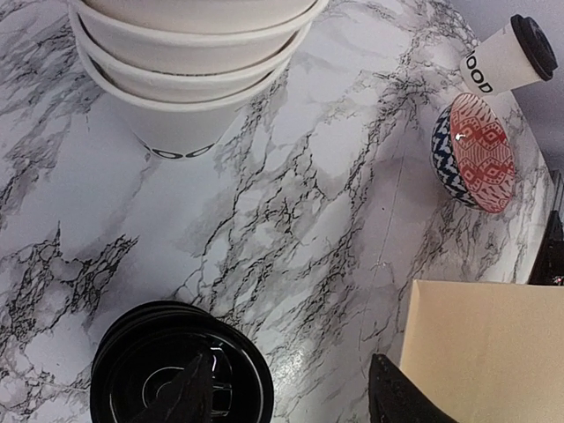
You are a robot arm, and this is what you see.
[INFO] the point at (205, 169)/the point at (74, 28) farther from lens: point at (205, 169)
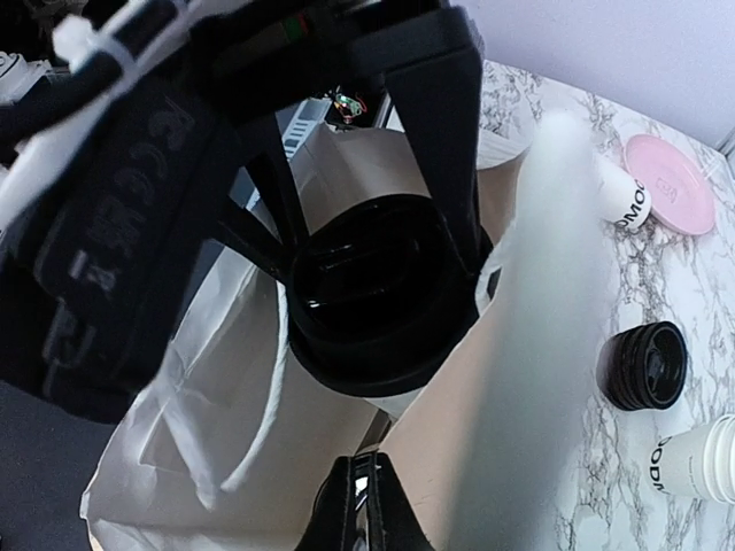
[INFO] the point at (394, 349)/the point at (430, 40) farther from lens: point at (394, 349)
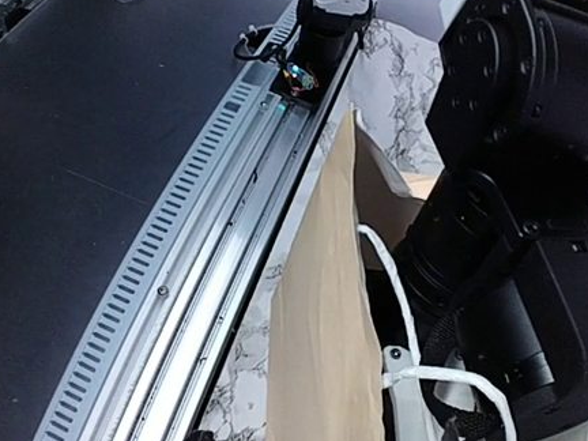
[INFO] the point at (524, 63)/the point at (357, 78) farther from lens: point at (357, 78)
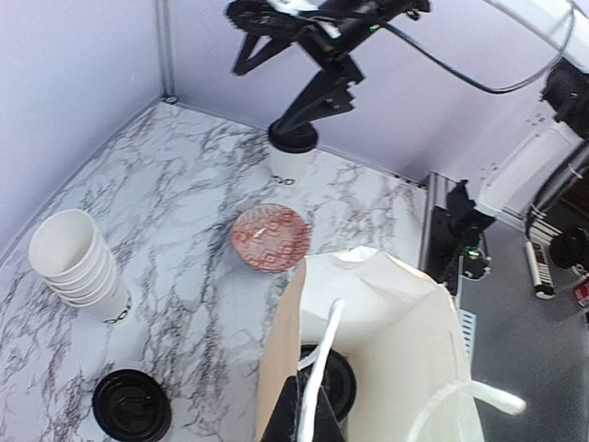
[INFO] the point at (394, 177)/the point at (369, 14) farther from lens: point at (394, 177)
